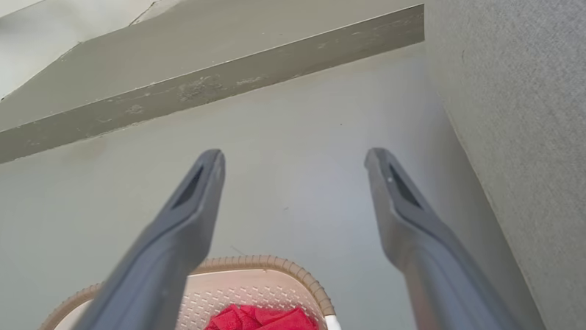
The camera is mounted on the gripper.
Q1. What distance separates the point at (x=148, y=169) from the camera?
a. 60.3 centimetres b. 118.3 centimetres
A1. a

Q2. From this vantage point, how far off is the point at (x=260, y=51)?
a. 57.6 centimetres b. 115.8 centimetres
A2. a

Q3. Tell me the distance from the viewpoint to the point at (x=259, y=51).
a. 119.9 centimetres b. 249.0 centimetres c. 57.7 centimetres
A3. c

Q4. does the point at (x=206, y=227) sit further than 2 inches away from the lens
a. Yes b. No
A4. a

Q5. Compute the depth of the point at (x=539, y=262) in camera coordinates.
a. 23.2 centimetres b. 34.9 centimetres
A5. a

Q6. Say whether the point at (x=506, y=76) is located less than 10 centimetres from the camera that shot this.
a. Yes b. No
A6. b

